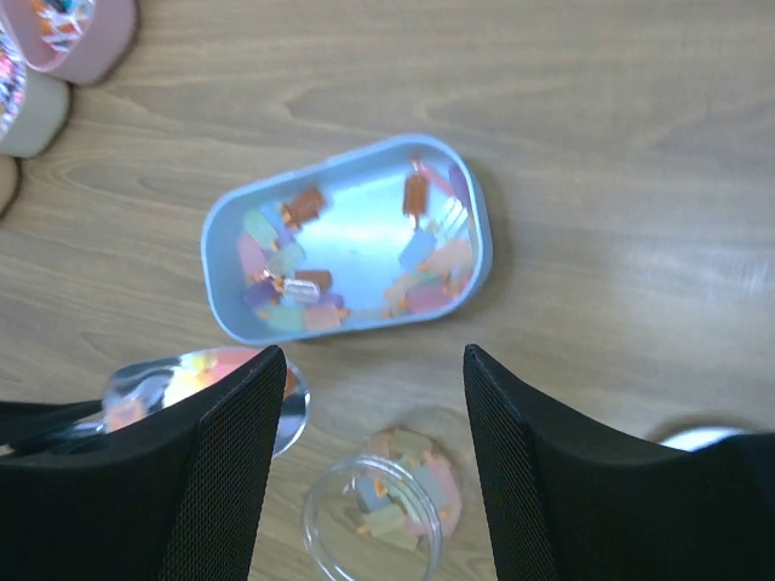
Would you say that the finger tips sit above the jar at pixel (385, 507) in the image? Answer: Yes.
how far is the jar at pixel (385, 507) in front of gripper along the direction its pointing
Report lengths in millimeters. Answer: Approximately 15 mm.
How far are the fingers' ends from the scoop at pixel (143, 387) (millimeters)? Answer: Roughly 143 mm.
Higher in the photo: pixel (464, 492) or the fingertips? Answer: The fingertips.
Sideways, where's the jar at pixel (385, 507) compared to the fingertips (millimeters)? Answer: 3 mm to the right.
